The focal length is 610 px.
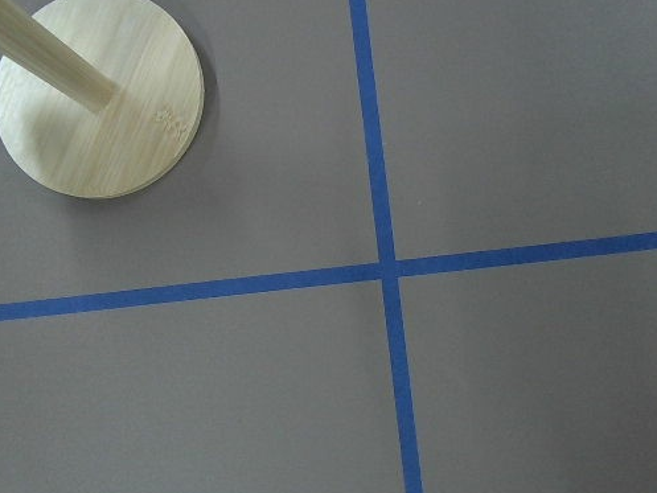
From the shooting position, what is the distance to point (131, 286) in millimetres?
374

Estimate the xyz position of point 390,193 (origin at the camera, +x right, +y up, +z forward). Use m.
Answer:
(0.037, 0.032, 0.367)

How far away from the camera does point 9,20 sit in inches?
10.19

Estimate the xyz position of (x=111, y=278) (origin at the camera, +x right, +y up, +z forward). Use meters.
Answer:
(-0.132, -0.019, 0.375)

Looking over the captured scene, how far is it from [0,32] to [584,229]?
0.317 metres

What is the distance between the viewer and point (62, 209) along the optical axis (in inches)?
14.90

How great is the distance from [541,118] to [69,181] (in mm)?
283

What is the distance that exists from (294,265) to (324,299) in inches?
1.08

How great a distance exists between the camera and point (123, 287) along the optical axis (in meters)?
0.374

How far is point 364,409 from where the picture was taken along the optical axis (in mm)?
363

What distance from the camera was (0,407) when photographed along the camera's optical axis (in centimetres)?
37.5

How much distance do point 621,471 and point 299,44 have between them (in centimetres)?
31.4

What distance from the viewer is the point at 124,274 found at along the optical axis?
0.374 metres

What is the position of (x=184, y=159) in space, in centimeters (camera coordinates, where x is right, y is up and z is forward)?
(-8.8, 5.3, 37.5)

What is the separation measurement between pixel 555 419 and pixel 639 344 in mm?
65

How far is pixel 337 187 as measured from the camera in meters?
0.369

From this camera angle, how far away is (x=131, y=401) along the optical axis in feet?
1.217

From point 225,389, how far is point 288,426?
0.142ft
